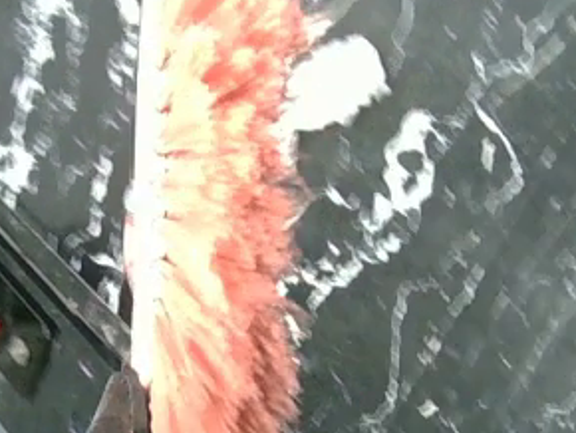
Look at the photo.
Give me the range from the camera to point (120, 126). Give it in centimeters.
48.8 cm or so.
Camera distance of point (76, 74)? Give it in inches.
Point (76, 74) sits about 20.2 in away.
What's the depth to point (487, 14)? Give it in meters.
Roughly 0.340 m.
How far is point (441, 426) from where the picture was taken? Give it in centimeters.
Roughly 35.3 cm from the viewpoint.
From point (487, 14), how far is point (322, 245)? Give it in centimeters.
Roughly 12.7 cm in a straight line.
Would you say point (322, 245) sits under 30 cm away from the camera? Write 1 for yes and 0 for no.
0
